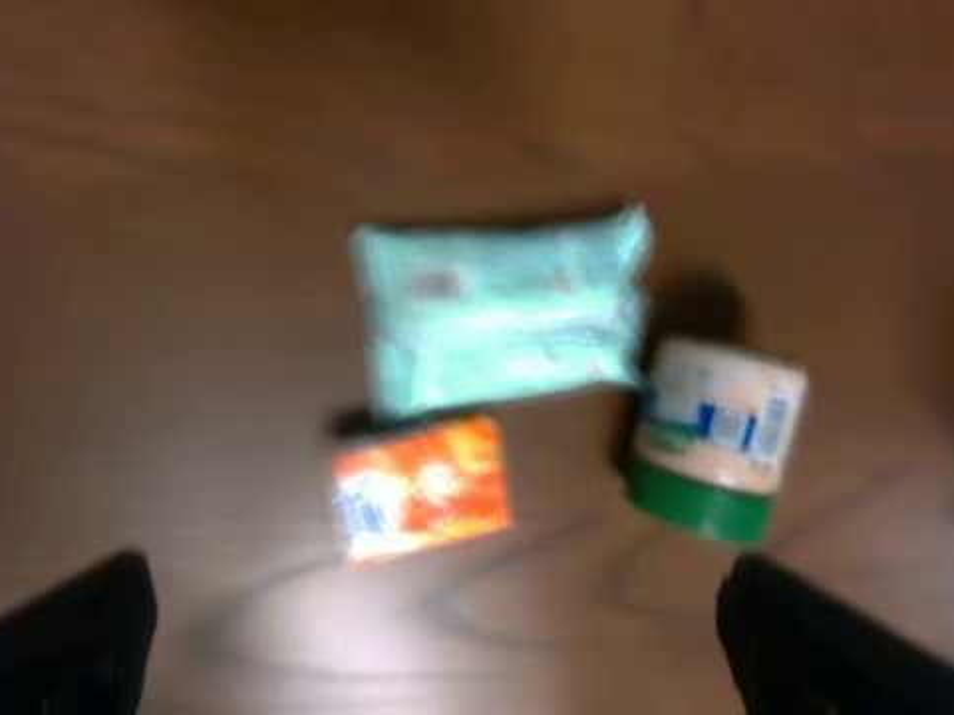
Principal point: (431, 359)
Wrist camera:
Estimate the red packet's position minus the fingertip point, component-wise along the camera axes x right, y down, z forward, in centimetres.
(-0.5, 2.1, 18.7)
Tell me the coordinates of the printed barcode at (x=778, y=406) in the camera's frame of reference, where the axes are x right, y down, z forward, in centimetres.
(14.9, 2.1, 27.8)
